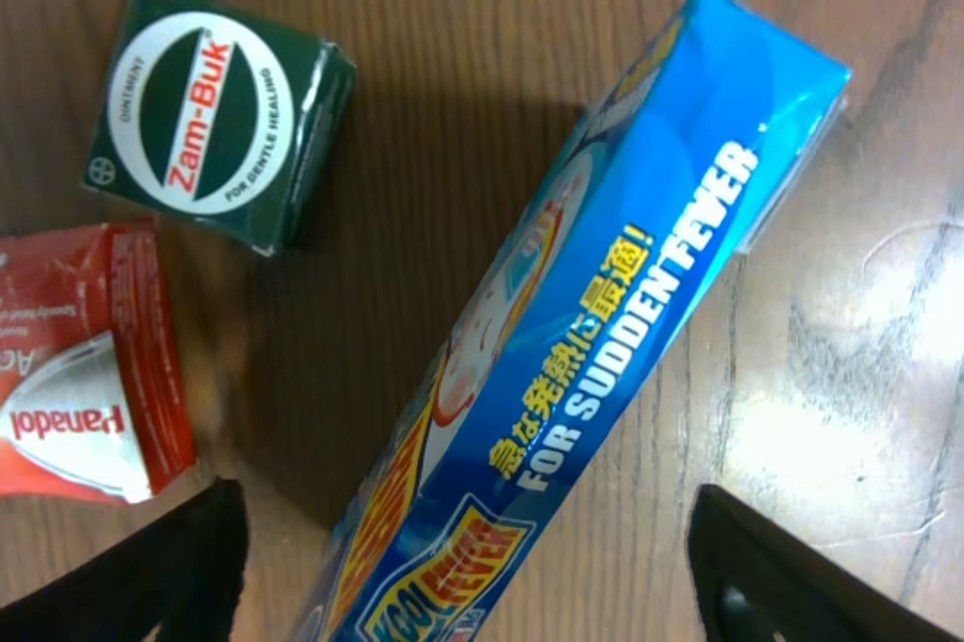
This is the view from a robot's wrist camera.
With respect to the dark green box at pixel (x=229, y=82), the fingertips show up on the right side of the frame.
Best lateral move for the gripper to line up with the red packet: left.
The answer for where the red packet is vertically in the image relative to the dark green box at pixel (x=229, y=82) is down.
